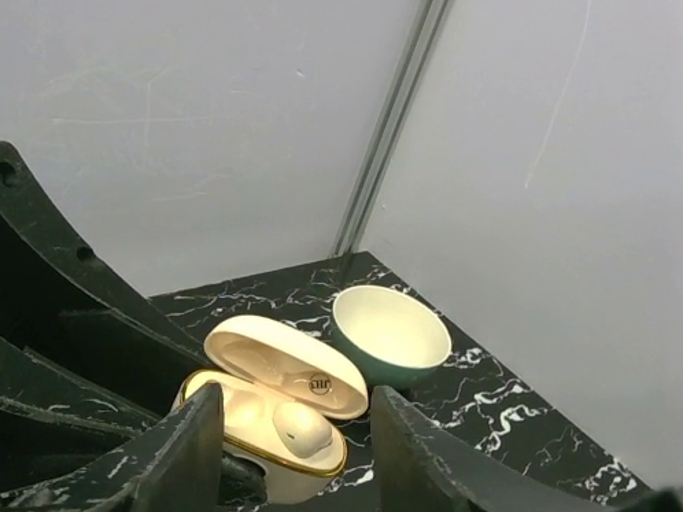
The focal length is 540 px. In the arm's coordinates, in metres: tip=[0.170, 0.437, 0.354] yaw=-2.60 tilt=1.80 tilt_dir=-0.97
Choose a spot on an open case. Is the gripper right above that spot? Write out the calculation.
Open case: pixel (268, 419)
Spot straight below the gripper: (284, 423)
Offset right in the picture ≈ -0.004 m
Offset up in the picture ≈ 0.000 m
Picture right, in the arm's axes = (cos(yaw), sin(yaw)) = (cos(-2.60), sin(-2.60)) = (-0.857, -0.516)
Picture up, in the arm's axes = (-sin(yaw), cos(yaw)) = (0.516, -0.857)
Move = offset right × picture right + offset up × picture up = -0.004 × (-0.857, -0.516) + 0.000 × (0.516, -0.857) = (0.003, 0.002) m
Target = tip + move = (0.170, 0.437) + (0.003, 0.002) = (0.173, 0.439) m
Distance to move = √(0.003² + 0.002²) = 0.004 m
Lined up (within 0.02 m)? 0.004 < 0.02, so yes
